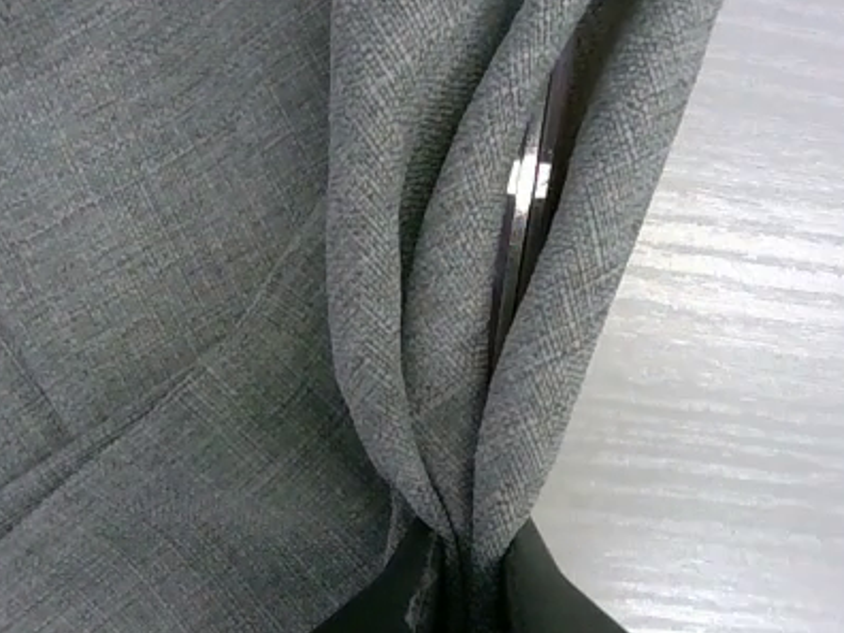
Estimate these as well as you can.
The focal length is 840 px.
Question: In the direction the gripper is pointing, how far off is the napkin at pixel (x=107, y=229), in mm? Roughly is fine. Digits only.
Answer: 41

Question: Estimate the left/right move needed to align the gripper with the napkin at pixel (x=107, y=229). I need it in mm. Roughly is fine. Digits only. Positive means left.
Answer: 65

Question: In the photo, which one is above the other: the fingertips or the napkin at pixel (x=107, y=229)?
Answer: the napkin at pixel (x=107, y=229)

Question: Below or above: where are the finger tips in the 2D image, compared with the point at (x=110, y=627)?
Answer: above

